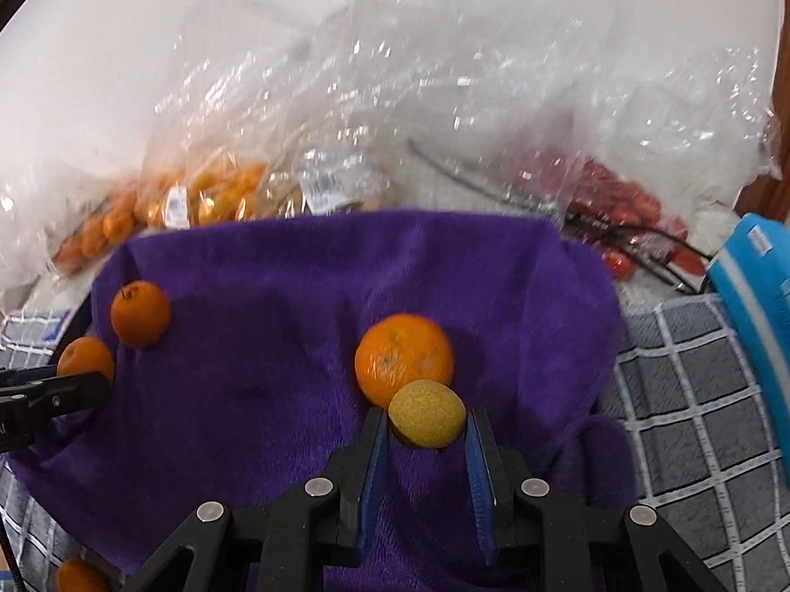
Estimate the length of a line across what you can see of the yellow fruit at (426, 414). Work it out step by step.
True size ≈ 2.3 cm
Endpoints: (423, 448), (430, 380)
Size in the image = √((430 − 423)² + (448 − 380)²) = 68 px
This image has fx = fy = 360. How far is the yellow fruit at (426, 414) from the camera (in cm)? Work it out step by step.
Depth = focal length × true size / size in the image = 360 × 2.3 / 68 = 12.2 cm
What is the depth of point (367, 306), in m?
0.185
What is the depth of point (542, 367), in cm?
15.1
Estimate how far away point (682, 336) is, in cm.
16.9
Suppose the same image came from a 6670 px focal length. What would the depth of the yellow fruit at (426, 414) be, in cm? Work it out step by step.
Depth = focal length × true size / size in the image = 6670 × 2.3 / 68 = 225.6 cm
